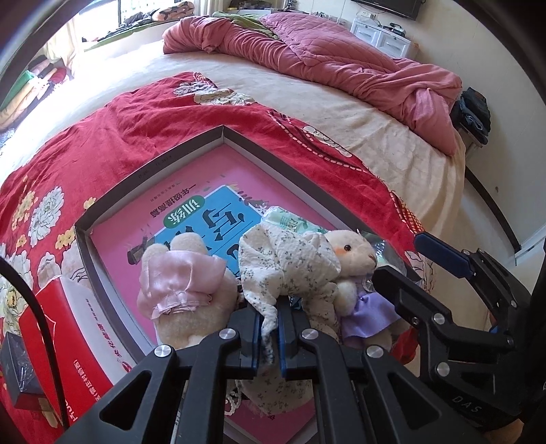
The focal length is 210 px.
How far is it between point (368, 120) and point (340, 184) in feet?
0.84

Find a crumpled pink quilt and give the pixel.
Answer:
[341,58]

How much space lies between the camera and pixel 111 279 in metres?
0.16

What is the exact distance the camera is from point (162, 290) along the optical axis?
9.7 cm

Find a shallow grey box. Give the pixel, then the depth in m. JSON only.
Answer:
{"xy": [190, 147], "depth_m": 0.227}

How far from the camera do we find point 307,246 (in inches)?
4.06

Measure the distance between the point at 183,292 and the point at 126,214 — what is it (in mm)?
157

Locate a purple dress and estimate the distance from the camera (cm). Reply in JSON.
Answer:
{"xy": [371, 312], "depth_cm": 11.8}

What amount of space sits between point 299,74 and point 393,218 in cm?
48.7

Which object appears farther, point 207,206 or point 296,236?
point 207,206

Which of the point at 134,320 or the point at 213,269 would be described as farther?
the point at 134,320

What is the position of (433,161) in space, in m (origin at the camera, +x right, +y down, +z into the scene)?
(0.373, -0.178, 0.347)

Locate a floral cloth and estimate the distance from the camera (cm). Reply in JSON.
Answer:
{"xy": [290, 266], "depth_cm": 10.0}

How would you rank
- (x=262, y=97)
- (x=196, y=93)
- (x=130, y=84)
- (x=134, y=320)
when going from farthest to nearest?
(x=130, y=84), (x=262, y=97), (x=196, y=93), (x=134, y=320)

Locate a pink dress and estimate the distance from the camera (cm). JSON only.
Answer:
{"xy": [181, 290], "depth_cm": 10.0}

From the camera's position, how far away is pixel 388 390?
45 mm

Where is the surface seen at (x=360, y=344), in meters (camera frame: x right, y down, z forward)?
(0.058, 0.069, 0.116)

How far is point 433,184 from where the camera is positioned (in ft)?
0.99

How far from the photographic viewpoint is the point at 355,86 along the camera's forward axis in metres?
0.40

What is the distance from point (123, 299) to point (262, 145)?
0.817 feet

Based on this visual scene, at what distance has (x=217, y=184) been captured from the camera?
0.745 ft

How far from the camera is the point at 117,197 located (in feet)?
0.61
